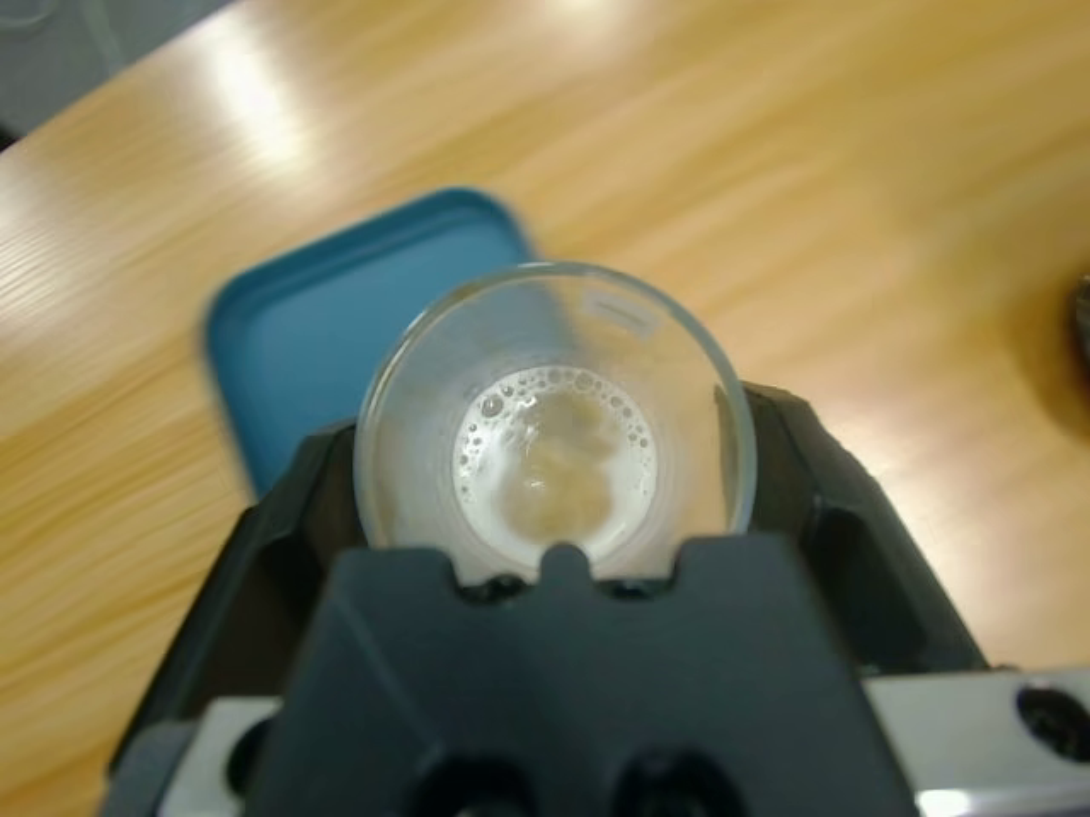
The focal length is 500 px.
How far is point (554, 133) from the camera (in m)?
0.243
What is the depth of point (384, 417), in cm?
9.9
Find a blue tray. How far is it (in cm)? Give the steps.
Position in the image: (300, 331)
Edge pixels: (225, 406), (478, 191)
Size in pixels = sqrt((478 - 225)**2 + (406 - 191)**2) = 332 px
Actual size ~ 16.2 cm
Distance = focal length * actual size / size in pixels = 500 * 16.2 / 332 = 24.4 cm
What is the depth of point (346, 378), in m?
0.247
